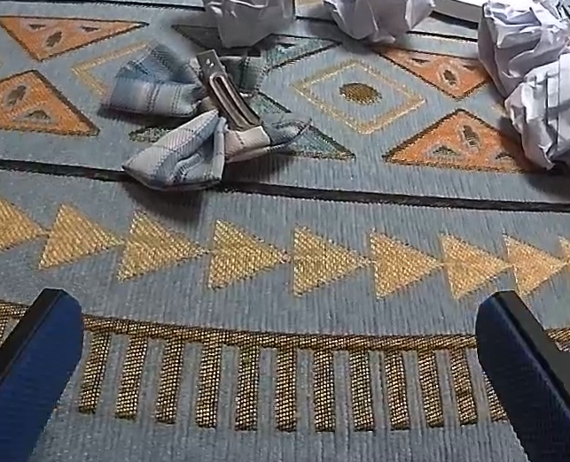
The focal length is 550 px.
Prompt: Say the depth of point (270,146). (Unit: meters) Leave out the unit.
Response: 0.18

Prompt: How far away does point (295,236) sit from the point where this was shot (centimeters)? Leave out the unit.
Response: 18

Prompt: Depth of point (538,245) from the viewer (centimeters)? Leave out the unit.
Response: 19

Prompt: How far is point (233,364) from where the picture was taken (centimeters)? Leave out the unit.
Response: 15

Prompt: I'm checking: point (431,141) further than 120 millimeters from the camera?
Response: Yep

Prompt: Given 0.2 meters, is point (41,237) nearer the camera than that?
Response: Yep

